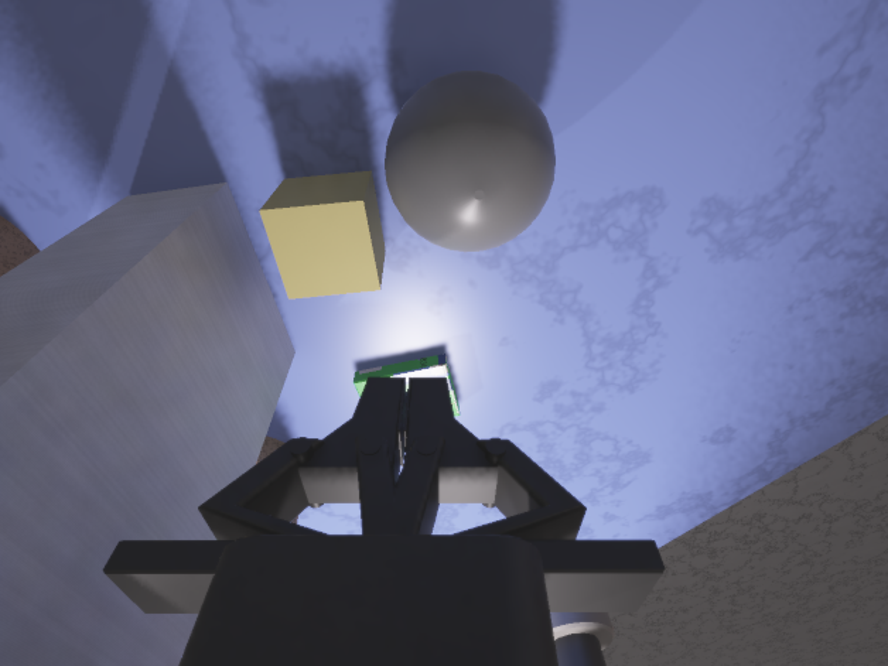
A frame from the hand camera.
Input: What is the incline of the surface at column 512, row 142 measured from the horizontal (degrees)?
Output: 36 degrees
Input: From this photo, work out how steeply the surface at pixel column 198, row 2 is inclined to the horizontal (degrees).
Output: 0 degrees
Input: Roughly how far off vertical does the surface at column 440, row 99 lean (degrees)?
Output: 27 degrees
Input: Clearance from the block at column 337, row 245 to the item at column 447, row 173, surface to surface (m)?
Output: 0.010 meters
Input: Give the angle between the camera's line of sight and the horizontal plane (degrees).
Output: 54 degrees
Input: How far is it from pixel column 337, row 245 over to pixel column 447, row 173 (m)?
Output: 0.061 meters
